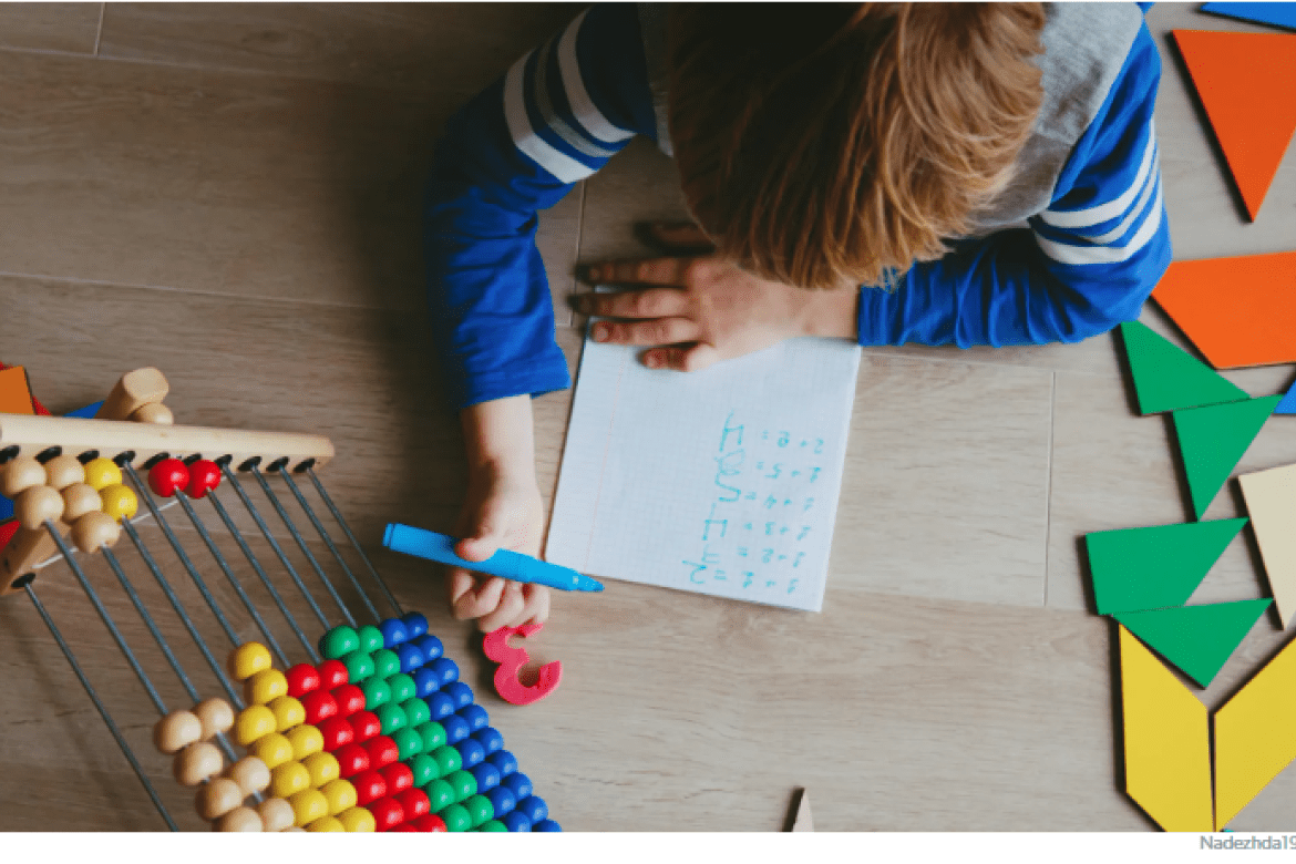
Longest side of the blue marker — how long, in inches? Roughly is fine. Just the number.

5

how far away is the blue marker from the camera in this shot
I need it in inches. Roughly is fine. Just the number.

32

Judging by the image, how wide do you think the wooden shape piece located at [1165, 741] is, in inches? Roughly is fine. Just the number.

2

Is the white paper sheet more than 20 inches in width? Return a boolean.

false

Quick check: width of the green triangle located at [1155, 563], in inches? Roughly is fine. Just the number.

2

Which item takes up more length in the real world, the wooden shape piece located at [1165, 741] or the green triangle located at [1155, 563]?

wooden shape piece

